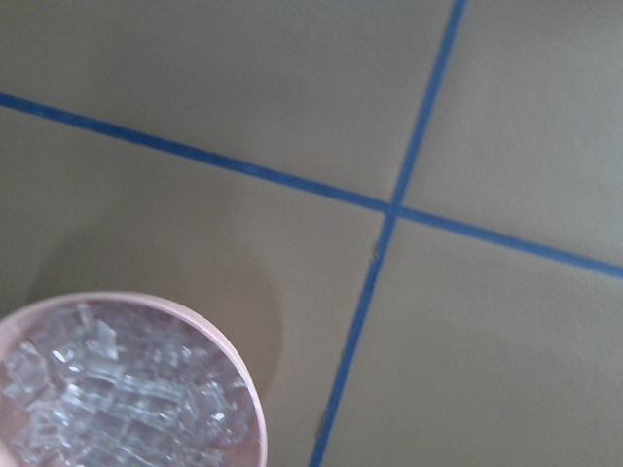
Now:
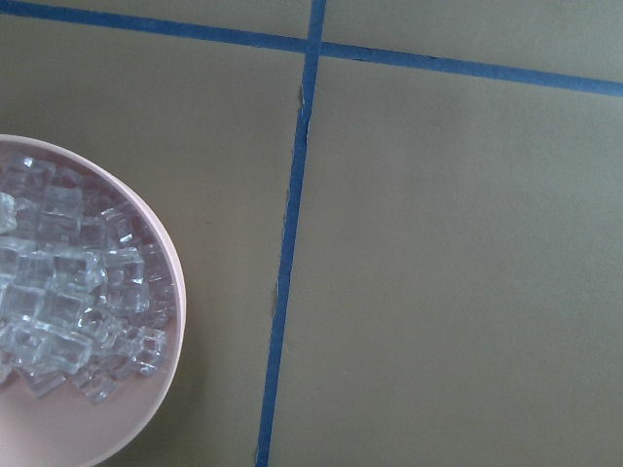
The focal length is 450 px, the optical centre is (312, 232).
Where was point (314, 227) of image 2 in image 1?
[367, 365]
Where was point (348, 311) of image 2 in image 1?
[384, 443]
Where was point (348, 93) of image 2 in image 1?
[417, 254]
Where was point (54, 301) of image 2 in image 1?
[136, 425]
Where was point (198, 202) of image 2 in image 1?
[267, 330]
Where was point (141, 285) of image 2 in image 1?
[219, 419]
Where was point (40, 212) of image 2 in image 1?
[140, 347]
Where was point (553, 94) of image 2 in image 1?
[591, 279]
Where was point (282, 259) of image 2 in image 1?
[334, 390]
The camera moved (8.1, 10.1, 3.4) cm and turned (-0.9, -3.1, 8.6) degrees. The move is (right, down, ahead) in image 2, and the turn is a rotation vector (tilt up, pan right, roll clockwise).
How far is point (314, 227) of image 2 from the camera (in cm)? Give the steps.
In image 1: (367, 365)
Lens distortion: small
Without the rotation = (367, 365) rotated by (0.9, 3.1, -8.6) degrees = (410, 347)
Disparity in y = 347 - 227 = 120 px
Pixels from centre = 347 - 232 = 115 px
Depth = (focal length * move down - pixels from centre * move ahead) / disparity = (450 * 10.1 - 115 * 3.4) / 120 = (4545 - 391) / 120 = 4154 / 120 = 34.6 cm
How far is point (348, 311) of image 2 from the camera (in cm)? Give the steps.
In image 1: (384, 443)
Lens distortion: small
Without the rotation = (384, 443) rotated by (0.9, 3.1, -8.6) degrees = (439, 422)
Disparity in y = 422 - 311 = 111 px
Pixels from centre = 422 - 232 = 190 px
Depth = (focal length * move down - pixels from centre * move ahead) / disparity = (450 * 10.1 - 190 * 3.4) / 111 = (4545 - 646) / 111 = 3899 / 111 = 35.1 cm
